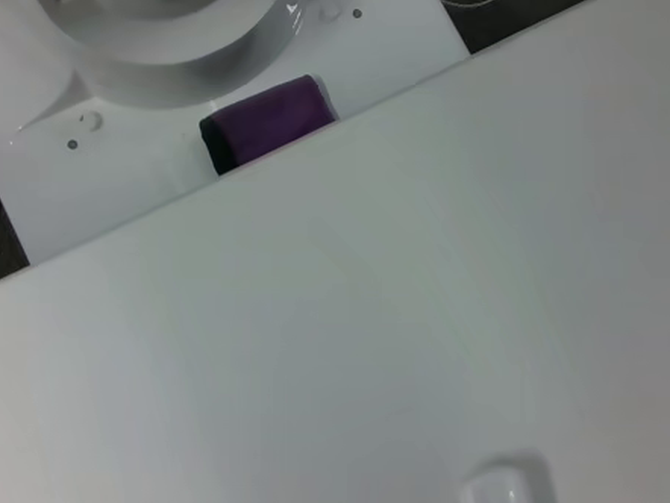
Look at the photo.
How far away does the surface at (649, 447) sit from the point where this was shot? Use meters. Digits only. 0.210
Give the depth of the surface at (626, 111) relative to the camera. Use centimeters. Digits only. 22.6
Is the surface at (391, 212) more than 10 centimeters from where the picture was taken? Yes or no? yes
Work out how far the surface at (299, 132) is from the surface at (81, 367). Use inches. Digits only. 22.0
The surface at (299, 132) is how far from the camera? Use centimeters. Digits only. 75.5
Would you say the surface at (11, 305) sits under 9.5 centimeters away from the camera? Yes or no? no
